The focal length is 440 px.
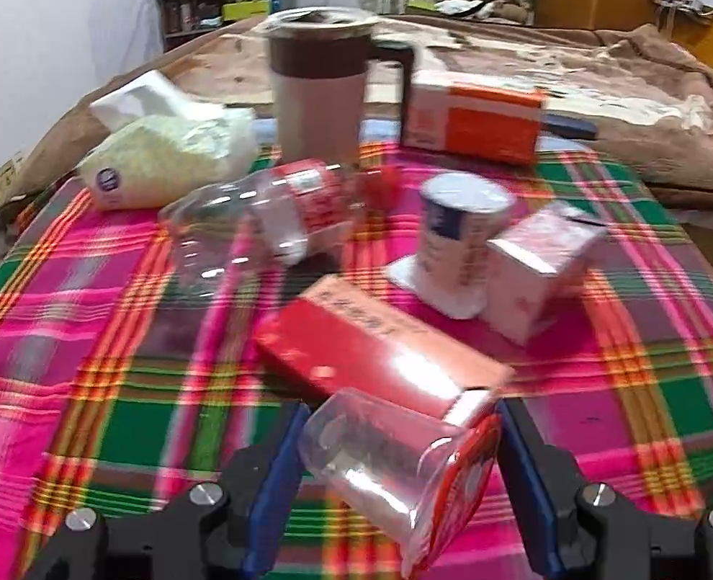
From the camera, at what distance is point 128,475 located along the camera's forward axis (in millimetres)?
166

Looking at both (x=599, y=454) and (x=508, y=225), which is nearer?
(x=599, y=454)

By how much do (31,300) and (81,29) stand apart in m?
1.722

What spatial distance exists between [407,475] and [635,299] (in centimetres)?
22.4

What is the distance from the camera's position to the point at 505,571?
13.6cm

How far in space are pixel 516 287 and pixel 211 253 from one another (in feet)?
0.519

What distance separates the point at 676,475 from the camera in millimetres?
156

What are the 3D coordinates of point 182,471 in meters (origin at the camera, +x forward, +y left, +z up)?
(0.170, 0.077, -0.077)

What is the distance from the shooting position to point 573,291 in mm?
228

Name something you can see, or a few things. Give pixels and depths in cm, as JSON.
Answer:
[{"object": "red label", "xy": [464, 485], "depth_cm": 9.5}]

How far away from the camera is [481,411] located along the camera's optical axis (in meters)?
0.173

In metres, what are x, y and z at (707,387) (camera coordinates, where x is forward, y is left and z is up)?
(0.188, -0.197, -0.056)

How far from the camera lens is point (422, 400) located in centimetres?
17.7

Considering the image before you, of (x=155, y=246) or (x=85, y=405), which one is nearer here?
(x=85, y=405)

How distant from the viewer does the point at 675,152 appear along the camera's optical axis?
576 mm

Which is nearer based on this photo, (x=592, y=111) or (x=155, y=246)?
(x=155, y=246)

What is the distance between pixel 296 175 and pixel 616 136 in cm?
65.2

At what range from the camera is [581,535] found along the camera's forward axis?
0.215 feet
